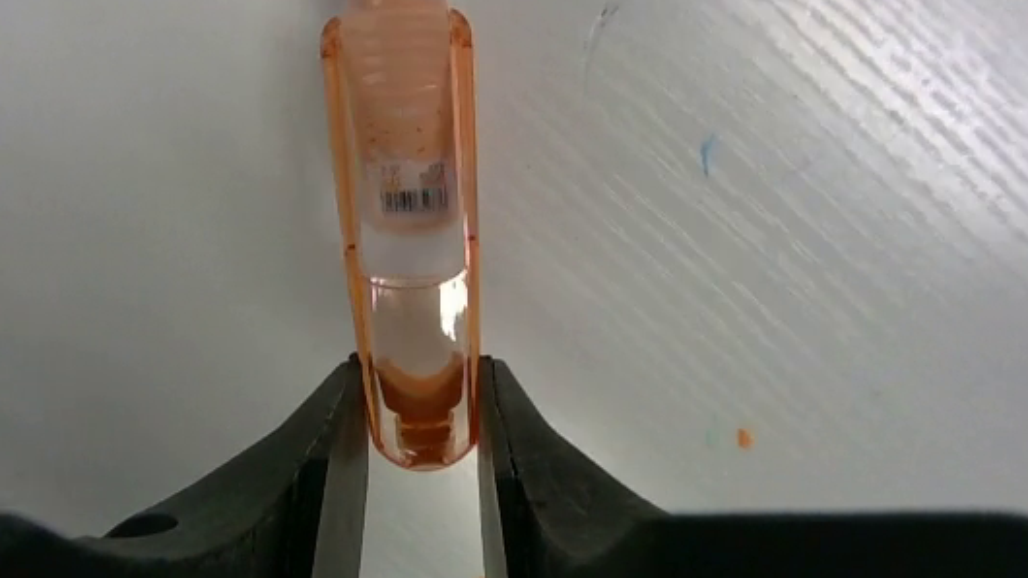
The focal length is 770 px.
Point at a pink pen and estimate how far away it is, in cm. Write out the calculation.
Position in the image: (398, 51)
Edge pixels: (332, 141), (473, 135)
Size in pixels = sqrt((473 - 332)^2 + (141 - 135)^2) = 141 px
Real size ≈ 2.6 cm
Depth = focal length * real size / size in pixels = 770 * 2.6 / 141 = 14.2 cm
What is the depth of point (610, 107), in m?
0.160
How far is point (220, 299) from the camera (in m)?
0.176
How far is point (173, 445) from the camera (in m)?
0.185
